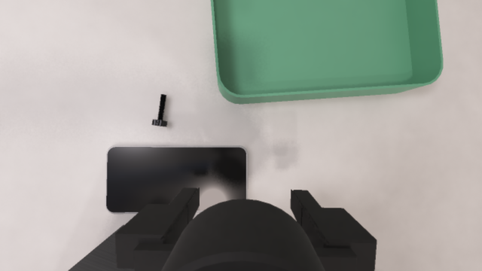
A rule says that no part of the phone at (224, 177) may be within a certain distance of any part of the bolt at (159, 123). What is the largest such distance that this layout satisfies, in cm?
1.9 centimeters
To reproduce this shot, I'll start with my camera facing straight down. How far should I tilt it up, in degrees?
5°
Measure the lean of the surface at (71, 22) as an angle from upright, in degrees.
90°
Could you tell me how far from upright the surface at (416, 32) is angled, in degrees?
0°
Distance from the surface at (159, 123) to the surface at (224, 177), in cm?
8.5 centimeters
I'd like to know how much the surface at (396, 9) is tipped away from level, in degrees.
0°
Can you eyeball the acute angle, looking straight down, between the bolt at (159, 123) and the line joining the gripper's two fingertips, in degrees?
84°
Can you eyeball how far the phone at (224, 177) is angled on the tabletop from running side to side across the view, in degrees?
0°
